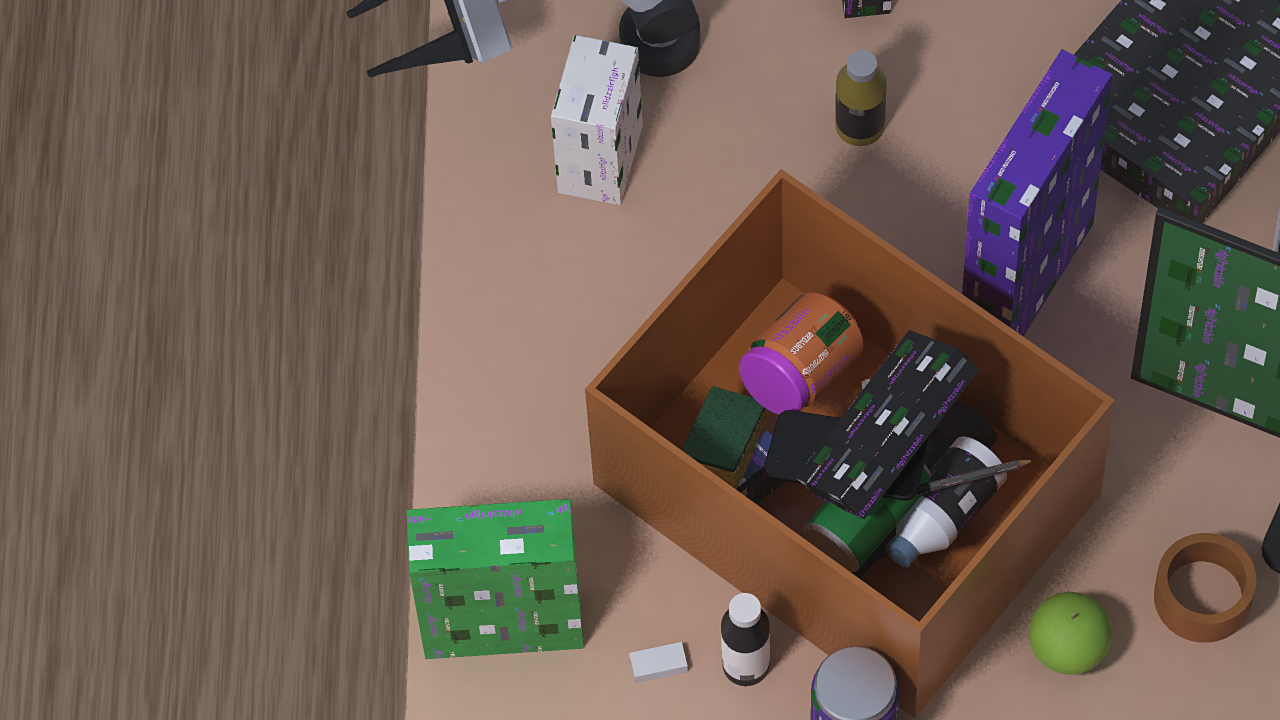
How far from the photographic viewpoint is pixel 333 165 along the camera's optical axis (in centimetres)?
566.0

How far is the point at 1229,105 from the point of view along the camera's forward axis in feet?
15.530

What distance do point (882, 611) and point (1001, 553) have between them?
13.8cm

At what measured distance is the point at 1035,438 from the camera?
4597mm

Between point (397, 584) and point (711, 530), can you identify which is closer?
point (711, 530)

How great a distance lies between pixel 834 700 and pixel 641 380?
14.96 inches

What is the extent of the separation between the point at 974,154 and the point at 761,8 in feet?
0.910

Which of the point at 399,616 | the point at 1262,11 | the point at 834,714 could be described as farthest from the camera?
the point at 399,616

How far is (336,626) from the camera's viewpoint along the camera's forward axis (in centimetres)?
539.9

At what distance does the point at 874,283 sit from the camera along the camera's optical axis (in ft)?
15.006

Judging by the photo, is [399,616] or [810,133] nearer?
[810,133]

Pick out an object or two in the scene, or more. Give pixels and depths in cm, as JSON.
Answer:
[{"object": "block", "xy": [658, 662], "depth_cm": 453.3}, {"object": "bottle", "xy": [860, 100], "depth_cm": 470.7}]

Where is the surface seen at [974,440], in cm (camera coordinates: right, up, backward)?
(32.3, -7.8, -452.6)

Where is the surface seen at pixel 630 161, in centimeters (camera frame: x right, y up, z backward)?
(-1.0, 20.2, -477.3)

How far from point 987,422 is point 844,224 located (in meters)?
0.251

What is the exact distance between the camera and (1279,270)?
4.213 meters

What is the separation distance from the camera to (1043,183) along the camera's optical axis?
441.3 centimetres

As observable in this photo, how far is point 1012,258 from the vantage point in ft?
14.686
